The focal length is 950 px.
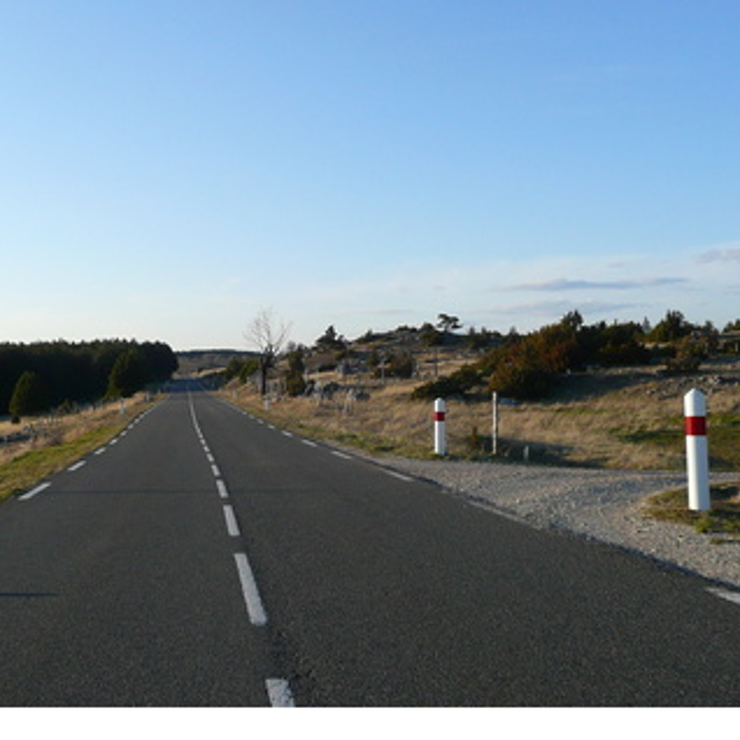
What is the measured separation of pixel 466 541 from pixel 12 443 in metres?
26.6

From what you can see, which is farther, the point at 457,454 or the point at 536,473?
the point at 457,454

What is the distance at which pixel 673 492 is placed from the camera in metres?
11.5

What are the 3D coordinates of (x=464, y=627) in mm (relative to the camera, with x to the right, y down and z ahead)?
(551, 1520, 5810)

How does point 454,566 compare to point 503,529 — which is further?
point 503,529

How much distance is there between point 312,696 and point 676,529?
5.73 m

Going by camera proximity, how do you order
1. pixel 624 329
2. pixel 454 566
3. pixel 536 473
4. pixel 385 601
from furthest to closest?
1. pixel 624 329
2. pixel 536 473
3. pixel 454 566
4. pixel 385 601

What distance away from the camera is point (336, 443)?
960 inches

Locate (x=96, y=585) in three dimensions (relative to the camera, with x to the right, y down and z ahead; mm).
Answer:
(-2117, 1663, 7360)

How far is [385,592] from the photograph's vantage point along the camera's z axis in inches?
272

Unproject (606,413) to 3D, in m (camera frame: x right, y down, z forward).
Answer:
(7.39, 1.33, 30.66)

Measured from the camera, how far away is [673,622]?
5.82 m

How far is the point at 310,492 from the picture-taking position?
13666 mm

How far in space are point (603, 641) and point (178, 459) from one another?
1618 centimetres

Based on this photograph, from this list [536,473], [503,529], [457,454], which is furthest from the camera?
[457,454]

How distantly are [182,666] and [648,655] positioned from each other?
242 centimetres

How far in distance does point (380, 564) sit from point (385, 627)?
2142 millimetres

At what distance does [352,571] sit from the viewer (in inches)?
305

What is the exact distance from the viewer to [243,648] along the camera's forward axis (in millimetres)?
5450

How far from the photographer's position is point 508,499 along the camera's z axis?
12349 millimetres

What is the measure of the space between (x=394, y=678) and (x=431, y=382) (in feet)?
125

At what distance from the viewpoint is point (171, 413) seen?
50468 millimetres

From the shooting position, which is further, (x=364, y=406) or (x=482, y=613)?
(x=364, y=406)
